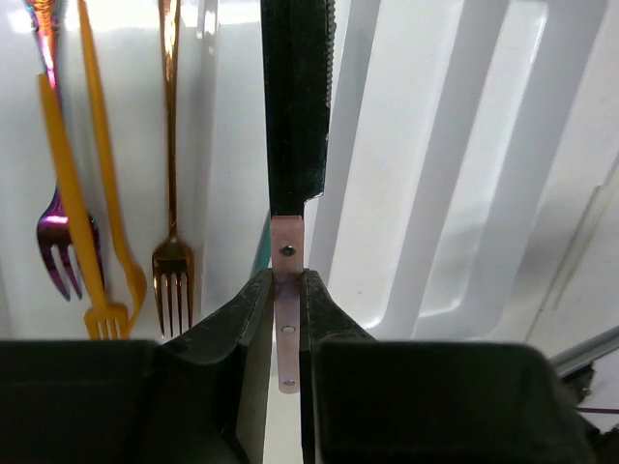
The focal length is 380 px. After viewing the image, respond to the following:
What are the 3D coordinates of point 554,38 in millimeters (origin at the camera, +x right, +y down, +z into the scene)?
(181, -142, 269)

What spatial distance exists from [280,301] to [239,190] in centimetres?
10.6

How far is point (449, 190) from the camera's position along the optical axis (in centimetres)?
25.9

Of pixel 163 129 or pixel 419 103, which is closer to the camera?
pixel 163 129

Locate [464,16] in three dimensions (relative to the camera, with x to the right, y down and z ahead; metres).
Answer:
(0.103, -0.139, 0.238)

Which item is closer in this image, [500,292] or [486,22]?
[486,22]

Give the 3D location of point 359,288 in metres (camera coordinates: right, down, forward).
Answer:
(0.045, 0.042, 0.302)

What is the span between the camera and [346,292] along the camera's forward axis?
0.298 meters

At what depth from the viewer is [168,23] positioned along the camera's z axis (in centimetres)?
18.2

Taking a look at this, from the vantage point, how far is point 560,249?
1.314ft

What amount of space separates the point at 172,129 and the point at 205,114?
0.063 feet

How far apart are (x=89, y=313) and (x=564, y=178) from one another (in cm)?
40.9

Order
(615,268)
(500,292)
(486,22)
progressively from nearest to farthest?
(486,22) < (500,292) < (615,268)

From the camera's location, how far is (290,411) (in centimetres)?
33.5

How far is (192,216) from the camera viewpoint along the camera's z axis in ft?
0.736

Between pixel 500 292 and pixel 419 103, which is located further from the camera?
pixel 500 292

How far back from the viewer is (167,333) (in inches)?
9.56

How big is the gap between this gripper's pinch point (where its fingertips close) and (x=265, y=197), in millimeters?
100

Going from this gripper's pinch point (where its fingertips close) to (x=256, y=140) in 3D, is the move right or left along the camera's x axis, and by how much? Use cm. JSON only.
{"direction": "left", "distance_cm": 2.1}

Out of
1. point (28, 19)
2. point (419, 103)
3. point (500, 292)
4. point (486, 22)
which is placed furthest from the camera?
point (500, 292)

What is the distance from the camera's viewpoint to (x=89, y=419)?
0.099 ft

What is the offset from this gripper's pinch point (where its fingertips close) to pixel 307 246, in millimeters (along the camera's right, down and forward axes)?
(9, -10, 112)

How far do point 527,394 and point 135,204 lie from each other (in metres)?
0.213

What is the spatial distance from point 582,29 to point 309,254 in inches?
9.38

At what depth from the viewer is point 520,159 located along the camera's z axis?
29.9 centimetres

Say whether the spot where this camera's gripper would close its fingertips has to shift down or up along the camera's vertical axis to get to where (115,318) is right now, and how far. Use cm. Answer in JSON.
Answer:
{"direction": "down", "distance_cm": 3.3}

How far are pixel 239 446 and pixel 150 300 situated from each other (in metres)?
0.180
